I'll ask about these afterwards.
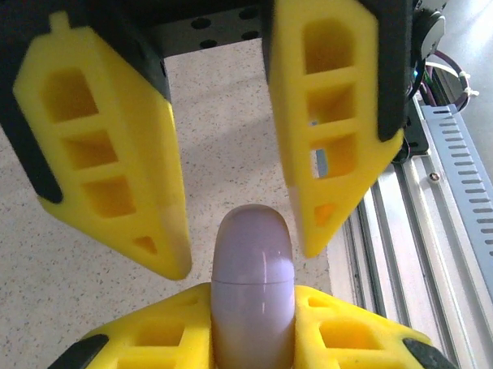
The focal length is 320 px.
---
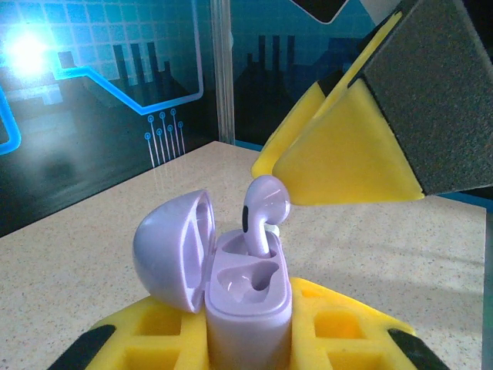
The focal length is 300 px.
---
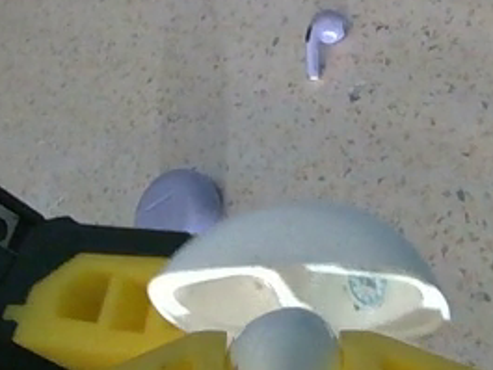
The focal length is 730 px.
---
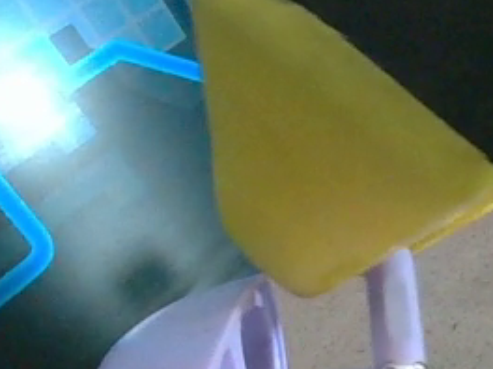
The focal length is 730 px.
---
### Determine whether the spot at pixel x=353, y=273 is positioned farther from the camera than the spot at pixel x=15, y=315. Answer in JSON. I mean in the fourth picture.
{"value": false}

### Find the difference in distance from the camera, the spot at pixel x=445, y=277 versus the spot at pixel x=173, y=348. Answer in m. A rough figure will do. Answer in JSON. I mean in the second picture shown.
{"value_m": 0.37}

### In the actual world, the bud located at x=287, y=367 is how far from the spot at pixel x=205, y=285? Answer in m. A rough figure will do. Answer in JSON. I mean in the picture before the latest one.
{"value_m": 0.03}

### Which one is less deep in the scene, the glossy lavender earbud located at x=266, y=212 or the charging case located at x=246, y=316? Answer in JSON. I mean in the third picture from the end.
{"value": "charging case"}

